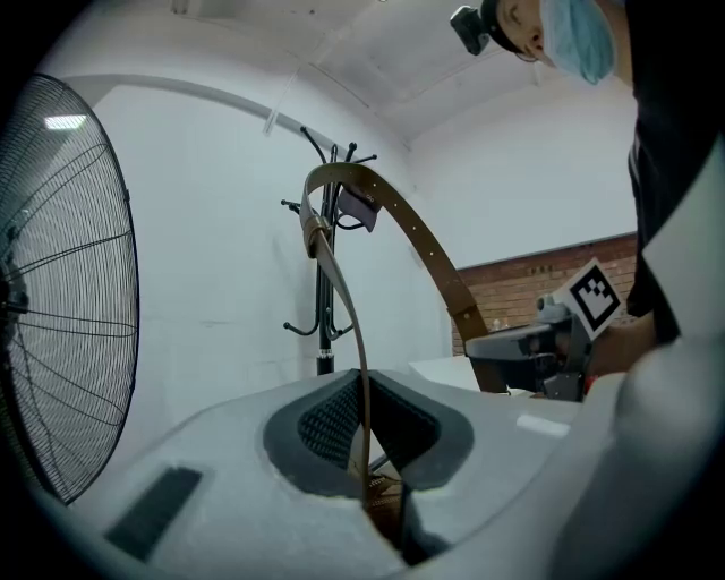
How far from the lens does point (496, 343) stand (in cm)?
15.2

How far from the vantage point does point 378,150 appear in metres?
1.30

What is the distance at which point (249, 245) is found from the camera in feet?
1.94

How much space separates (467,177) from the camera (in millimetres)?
1320

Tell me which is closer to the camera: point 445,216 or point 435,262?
point 435,262

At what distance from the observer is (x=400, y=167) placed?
5.051 feet

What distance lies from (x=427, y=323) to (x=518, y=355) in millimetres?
1419

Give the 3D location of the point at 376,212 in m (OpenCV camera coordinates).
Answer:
(0.042, -0.244, 0.520)

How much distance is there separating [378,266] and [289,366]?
2.569ft

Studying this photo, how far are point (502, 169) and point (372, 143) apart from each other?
1.20 metres

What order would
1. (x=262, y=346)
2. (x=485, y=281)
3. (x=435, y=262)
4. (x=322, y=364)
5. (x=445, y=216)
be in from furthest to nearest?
(x=445, y=216) > (x=485, y=281) > (x=262, y=346) > (x=322, y=364) > (x=435, y=262)

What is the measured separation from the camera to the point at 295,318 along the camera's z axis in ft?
2.25

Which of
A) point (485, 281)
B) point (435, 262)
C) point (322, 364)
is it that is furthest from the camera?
point (485, 281)

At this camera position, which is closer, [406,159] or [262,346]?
[262,346]

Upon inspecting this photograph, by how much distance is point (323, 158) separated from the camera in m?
0.52

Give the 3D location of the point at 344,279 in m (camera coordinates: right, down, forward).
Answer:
(-0.100, -0.049, 0.907)

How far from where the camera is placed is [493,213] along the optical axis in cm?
116.1

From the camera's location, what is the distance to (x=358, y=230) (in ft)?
3.39

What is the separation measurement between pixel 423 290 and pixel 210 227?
59.47 inches

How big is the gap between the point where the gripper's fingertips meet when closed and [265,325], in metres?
0.63

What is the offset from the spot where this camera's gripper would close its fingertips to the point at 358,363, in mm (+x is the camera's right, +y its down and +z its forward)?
(-35, 350, 767)

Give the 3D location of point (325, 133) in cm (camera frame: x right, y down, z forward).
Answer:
(-24.8, -101.8, 87.8)

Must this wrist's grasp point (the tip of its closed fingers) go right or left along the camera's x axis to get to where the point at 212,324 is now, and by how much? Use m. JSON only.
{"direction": "left", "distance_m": 0.522}

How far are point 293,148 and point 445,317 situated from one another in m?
1.66

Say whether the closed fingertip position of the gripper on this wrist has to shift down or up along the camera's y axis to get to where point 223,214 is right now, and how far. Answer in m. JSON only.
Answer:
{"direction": "up", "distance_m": 0.340}

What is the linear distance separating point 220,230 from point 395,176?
1.50 m

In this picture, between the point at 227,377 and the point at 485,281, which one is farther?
the point at 485,281
